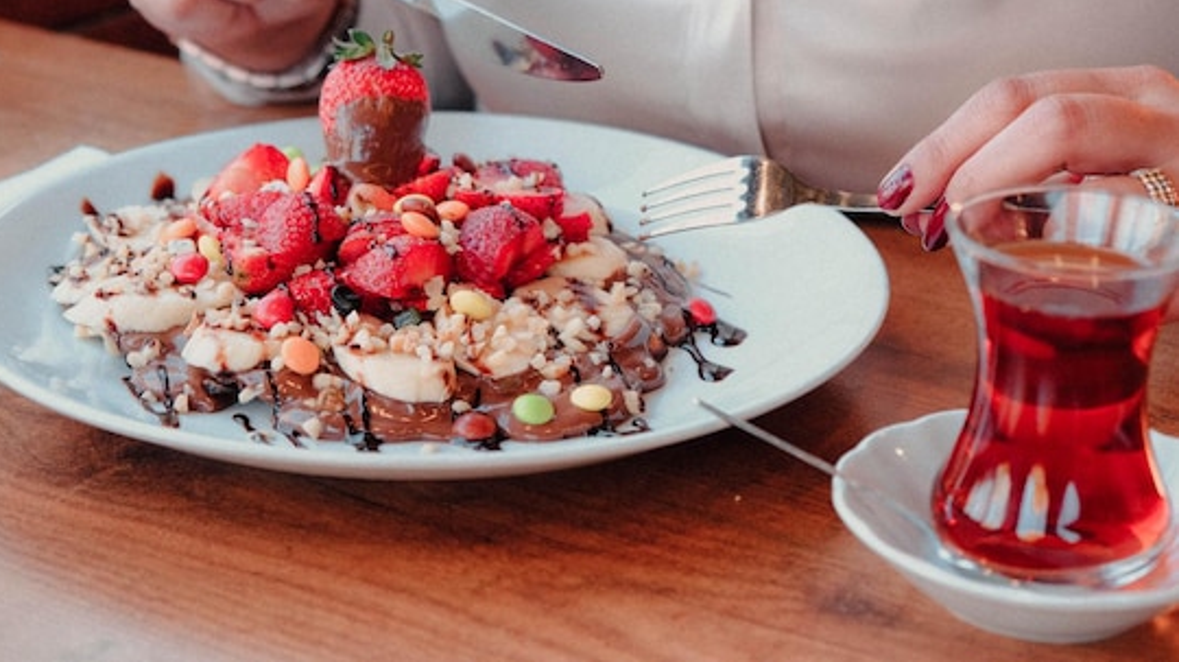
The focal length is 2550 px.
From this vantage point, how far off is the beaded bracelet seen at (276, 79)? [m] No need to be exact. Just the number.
0.93
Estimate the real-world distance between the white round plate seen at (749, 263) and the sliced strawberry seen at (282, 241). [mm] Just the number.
144
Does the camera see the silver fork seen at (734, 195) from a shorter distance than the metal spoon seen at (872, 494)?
no
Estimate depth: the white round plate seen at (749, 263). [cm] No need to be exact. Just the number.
76
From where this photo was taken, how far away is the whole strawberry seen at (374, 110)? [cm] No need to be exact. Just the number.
76
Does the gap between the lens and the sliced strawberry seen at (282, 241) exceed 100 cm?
no
